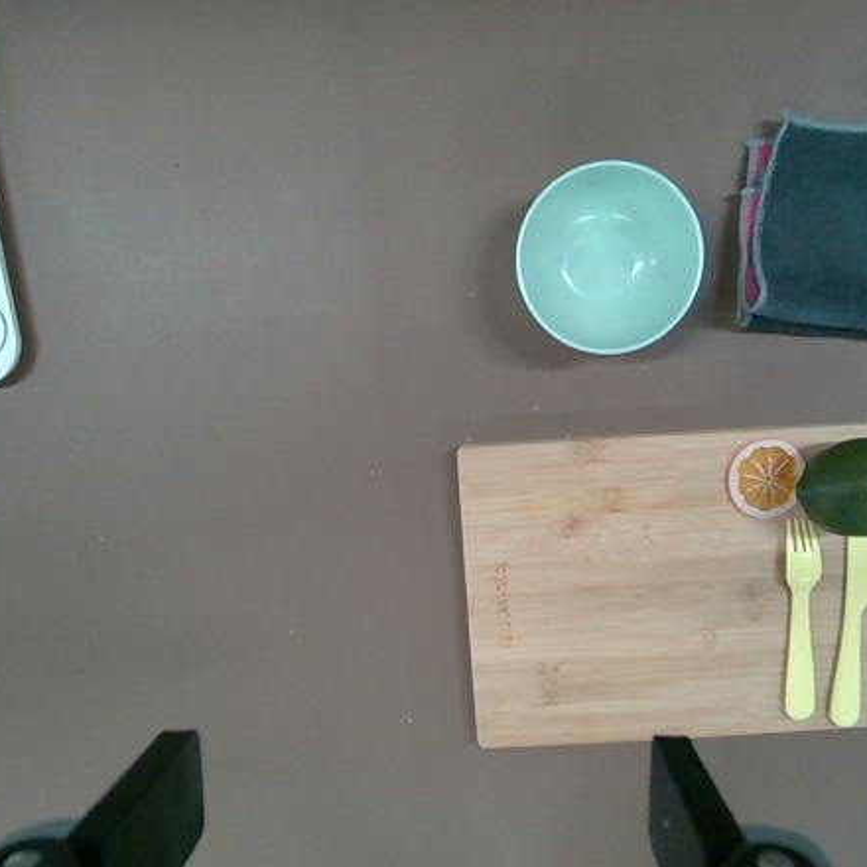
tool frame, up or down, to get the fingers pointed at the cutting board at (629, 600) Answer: down
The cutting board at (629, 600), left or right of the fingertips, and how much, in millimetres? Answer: 124 to the right
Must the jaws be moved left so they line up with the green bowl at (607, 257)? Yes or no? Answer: No.
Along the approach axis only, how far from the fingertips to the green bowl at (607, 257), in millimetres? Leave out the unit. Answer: 381
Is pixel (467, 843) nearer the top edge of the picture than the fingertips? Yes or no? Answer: No.
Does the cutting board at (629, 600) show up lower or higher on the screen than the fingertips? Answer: Higher.
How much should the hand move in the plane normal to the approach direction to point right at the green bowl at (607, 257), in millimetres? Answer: 100 to the right; 167 up
